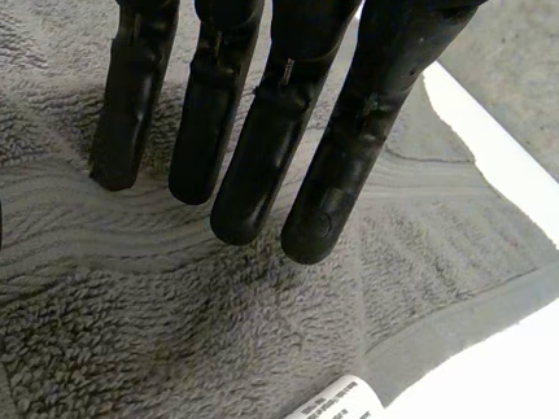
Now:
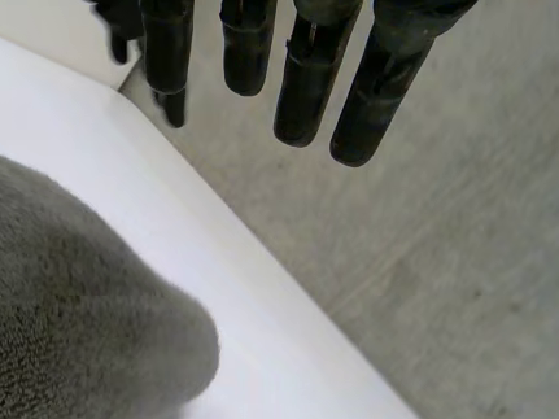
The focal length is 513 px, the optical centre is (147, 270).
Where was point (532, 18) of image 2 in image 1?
out of view
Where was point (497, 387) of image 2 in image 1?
out of view
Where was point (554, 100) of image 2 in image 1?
out of view
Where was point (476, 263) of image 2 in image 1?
out of view
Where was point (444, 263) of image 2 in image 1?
out of view
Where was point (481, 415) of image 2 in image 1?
out of view
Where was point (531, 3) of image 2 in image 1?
out of view
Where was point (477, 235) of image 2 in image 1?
out of view
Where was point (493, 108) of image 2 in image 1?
out of view
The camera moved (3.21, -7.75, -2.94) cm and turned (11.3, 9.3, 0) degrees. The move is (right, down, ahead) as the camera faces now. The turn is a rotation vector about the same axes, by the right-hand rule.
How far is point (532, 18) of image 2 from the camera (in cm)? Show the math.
Match in image 1: out of view, so can't triangulate
Depth ≈ 54.1 cm
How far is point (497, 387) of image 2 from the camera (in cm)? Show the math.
Match in image 1: out of view, so can't triangulate
Depth ≈ 59.1 cm
